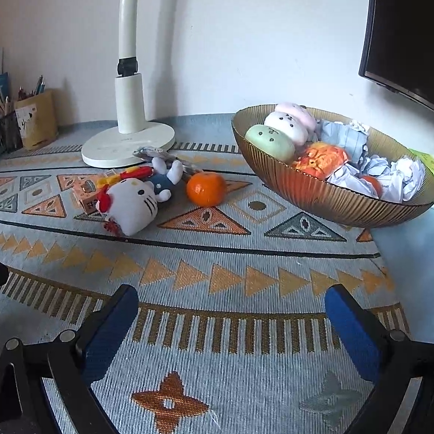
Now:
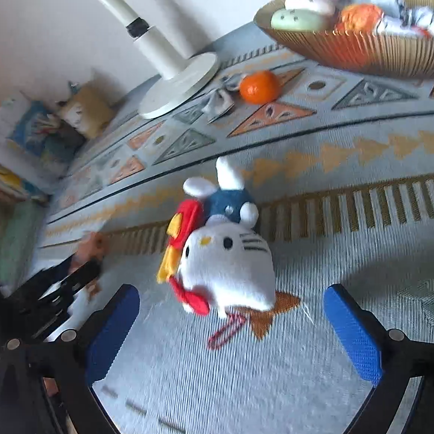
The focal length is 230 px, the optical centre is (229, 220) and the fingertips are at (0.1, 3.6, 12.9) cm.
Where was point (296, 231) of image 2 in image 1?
[209, 344]
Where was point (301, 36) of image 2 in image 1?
[266, 158]
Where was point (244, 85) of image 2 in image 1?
[194, 181]
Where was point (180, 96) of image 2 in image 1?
[125, 157]
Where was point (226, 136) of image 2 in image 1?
[156, 224]
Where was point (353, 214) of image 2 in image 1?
[266, 339]
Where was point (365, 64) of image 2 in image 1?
[310, 202]
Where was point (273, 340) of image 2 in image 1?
out of view
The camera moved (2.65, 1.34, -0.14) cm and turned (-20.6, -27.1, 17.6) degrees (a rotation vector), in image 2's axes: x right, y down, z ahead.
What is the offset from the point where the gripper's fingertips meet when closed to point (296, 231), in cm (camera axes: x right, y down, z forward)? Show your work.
Match in image 1: (209, 344)
Lens distortion: large, but it mostly cancels out here
Without the rotation = (209, 344) rotated by (20.6, 27.1, -17.6) degrees = (344, 242)
Shift in x = 344 - 296 = 48 px
Pixels from centre = 344 - 229 = 115 px
Depth = (focal length × move right - pixels from centre × move ahead) / shift = (230 × 2.65 - 115 × (-0.14)) / 48 = (609.5 - (-16.1)) / 48 = 625.6 / 48 = 13.0 cm
Right of the camera = (x - centre x) × depth / focal length = (296 - 229) × 13.0 / 230 = 3.8 cm
Down from the camera = (y - centre y) × depth / focal length = (231 - 220) × 13.0 / 230 = 0.6 cm
From the fingertips = (right, down, depth) - fingertips = (3.8, 0.6, 13.0) - (0.1, 3.6, 12.9) = (3.7, -3.0, 0.1) cm
Would closing now pinch that exact spot? no
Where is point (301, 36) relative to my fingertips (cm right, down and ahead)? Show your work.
Match in image 1: (266, 158)
Lens distortion: too large to triangulate
Depth by eye ≈ 11.4 cm
Right of the camera ≈ 4.9 cm
Down from the camera ≈ -12.6 cm
From the fingertips = (right, down, depth) - fingertips = (4.9, -12.6, 11.4) - (0.1, 3.6, 12.9) = (4.8, -16.2, -1.5) cm
Would closing now pinch that exact spot? no
